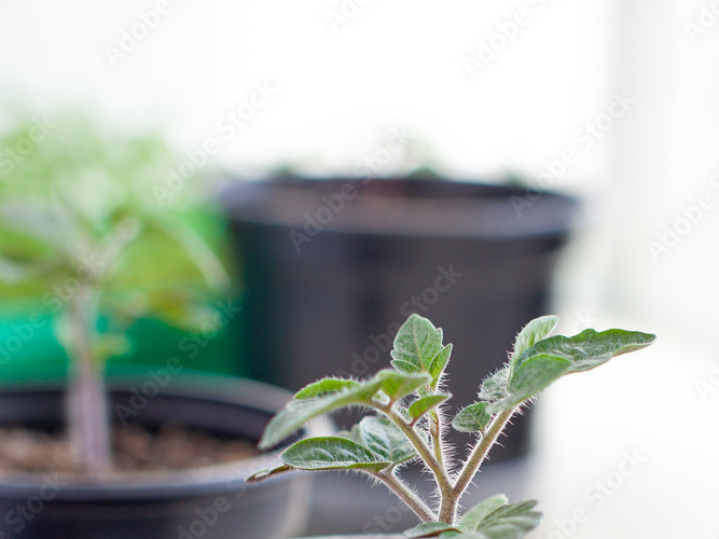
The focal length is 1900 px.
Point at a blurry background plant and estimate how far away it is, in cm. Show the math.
Pixel: (109, 284)
Edge pixels: (105, 171), (109, 467)
Size in pixels = √((109 − 105)² + (467 − 171)²) = 296 px
Physical size ≈ 7.7 cm
Distance = focal length × physical size / size in pixels = 1900 × 7.7 / 296 = 49.4 cm
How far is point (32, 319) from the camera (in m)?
0.654
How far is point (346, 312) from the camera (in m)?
0.603
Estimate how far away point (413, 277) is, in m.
0.592
